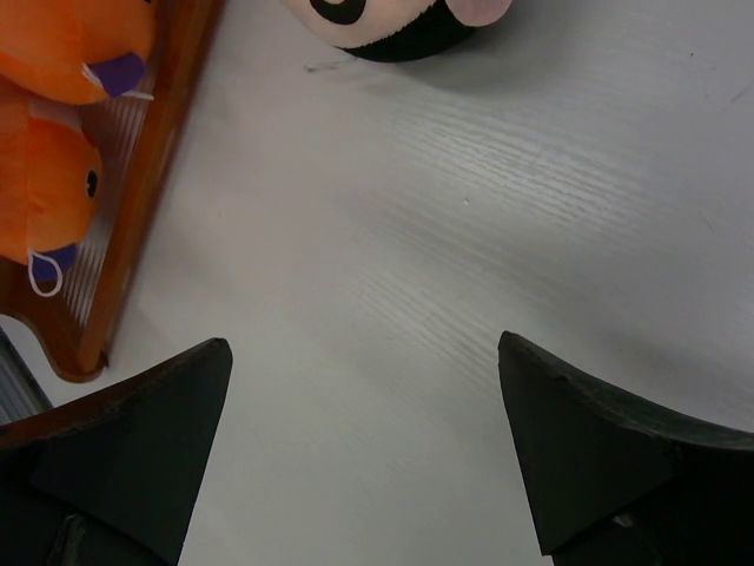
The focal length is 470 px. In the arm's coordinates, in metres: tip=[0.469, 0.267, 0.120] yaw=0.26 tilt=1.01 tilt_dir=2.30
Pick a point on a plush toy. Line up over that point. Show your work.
Plush toy: pixel (77, 52)
Going straight down, the gripper lands at: (476, 322)
Gap right in the image ≈ -0.195 m
Gap up in the image ≈ 0.149 m
Image right, in the arm's axes = (cos(yaw), sin(yaw)) = (cos(0.26), sin(0.26)) = (0.966, 0.257)
Image up, in the arm's axes = (-sin(yaw), cos(yaw)) = (-0.257, 0.966)
Move = gap right · image right + gap up · image up = -0.195 · (0.966, 0.257) + 0.149 · (-0.257, 0.966) = (-0.227, 0.094) m
Goal = tip + move = (0.469, 0.267) + (-0.227, 0.094) = (0.242, 0.361) m
Length of the move = √((-0.227)² + 0.094²) = 0.246 m
Already lined up (within 0.02 m)? 0.246 ≥ 0.02, so no
